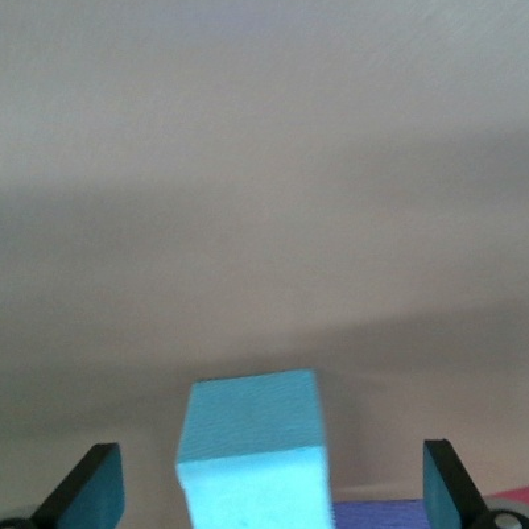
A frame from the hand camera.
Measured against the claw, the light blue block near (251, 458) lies left.
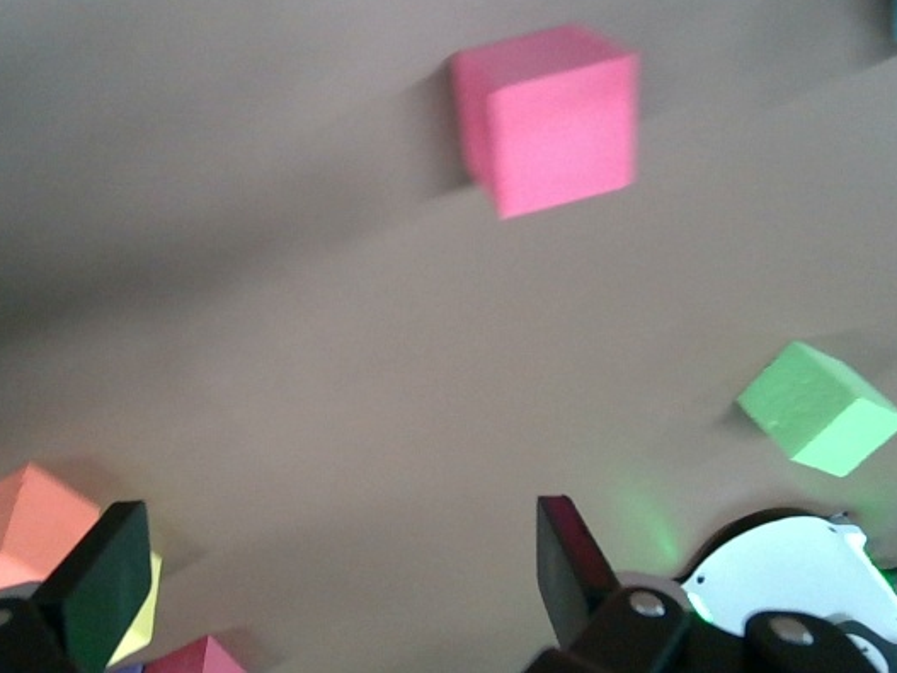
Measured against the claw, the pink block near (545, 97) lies right.
